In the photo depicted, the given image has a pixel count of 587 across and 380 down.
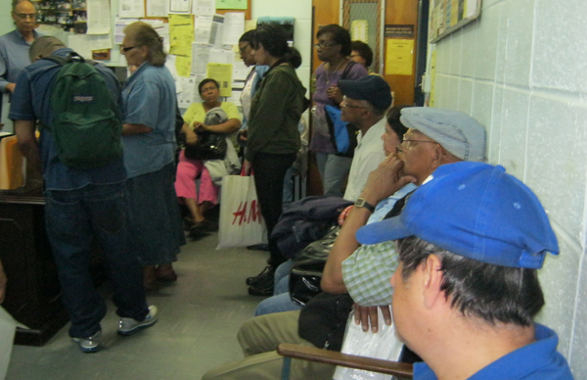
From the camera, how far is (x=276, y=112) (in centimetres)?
311

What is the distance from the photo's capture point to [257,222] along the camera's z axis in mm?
3529

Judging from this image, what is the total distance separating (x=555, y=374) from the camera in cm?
71

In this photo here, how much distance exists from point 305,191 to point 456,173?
4.11 meters

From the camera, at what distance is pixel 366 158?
227 centimetres

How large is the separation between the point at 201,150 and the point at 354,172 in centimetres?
246

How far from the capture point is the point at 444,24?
234 centimetres

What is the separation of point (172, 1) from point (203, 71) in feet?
2.22

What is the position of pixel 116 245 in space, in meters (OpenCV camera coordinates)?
(-0.79, 0.25, 2.50)

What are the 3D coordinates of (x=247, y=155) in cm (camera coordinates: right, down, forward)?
(-27, -20, 325)

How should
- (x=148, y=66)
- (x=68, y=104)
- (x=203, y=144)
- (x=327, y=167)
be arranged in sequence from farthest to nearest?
(x=203, y=144) > (x=327, y=167) > (x=148, y=66) > (x=68, y=104)

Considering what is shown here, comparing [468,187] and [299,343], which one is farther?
[299,343]

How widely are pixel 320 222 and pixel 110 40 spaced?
395 cm

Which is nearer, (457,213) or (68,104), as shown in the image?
(457,213)

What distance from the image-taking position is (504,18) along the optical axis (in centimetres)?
135

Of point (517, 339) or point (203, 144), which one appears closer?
point (517, 339)

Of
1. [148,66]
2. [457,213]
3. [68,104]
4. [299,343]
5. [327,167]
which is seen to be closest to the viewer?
[457,213]

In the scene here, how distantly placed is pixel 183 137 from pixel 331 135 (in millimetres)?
1320

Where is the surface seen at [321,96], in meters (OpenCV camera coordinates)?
(0.19, -0.63, 3.78)

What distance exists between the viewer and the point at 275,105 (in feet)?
10.2

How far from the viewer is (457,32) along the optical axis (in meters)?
2.13

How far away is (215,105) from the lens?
4934 millimetres

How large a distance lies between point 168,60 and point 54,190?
306cm
